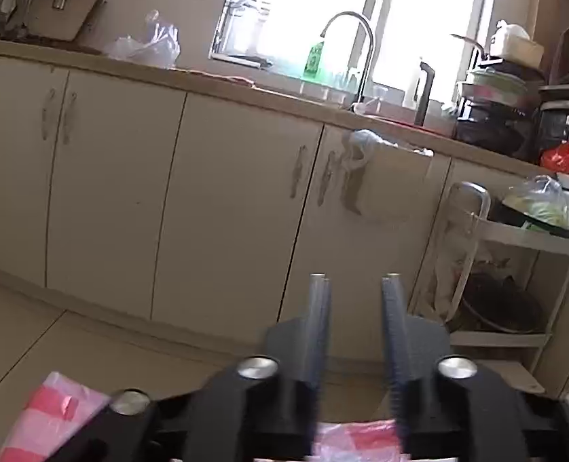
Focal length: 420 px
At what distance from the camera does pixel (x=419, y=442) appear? 6.9 centimeters
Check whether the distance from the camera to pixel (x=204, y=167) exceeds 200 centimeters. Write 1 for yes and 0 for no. 0
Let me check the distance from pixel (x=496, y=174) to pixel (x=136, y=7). 154.2 centimeters
